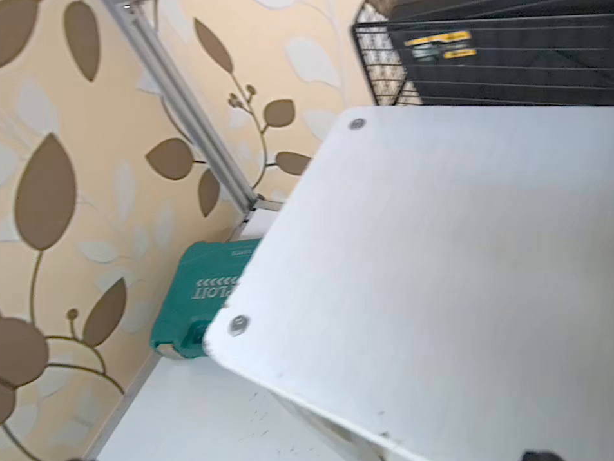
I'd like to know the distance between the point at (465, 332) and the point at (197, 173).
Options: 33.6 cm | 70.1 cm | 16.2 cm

70.1 cm

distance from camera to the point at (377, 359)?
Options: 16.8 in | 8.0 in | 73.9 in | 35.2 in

8.0 in

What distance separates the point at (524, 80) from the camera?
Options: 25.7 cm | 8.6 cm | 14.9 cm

25.7 cm

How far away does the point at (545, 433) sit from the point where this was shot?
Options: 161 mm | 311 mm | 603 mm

161 mm

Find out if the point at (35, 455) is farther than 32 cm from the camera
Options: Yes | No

Yes

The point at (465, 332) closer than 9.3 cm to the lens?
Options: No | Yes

No

